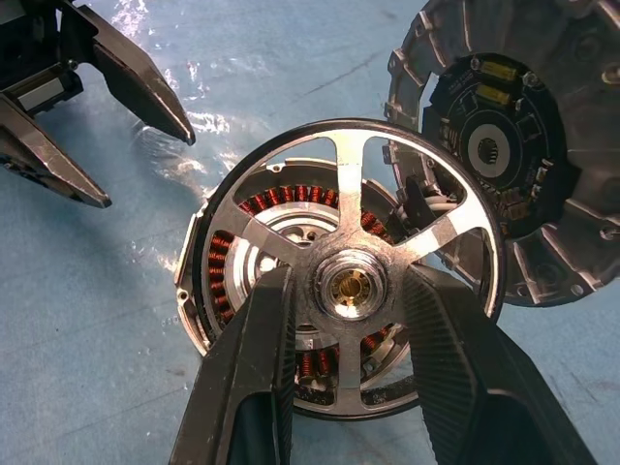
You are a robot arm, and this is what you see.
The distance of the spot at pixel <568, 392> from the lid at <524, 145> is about 13 centimeters.
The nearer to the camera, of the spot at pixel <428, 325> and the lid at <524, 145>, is the spot at pixel <428, 325>.
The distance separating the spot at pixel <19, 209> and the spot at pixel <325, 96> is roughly 17 centimeters.
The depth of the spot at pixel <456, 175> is 10 centimeters.
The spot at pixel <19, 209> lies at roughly 18 centimeters from the camera.
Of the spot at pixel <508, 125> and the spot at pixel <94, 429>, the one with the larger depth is the spot at pixel <94, 429>.
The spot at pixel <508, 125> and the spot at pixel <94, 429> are 18 centimeters apart.
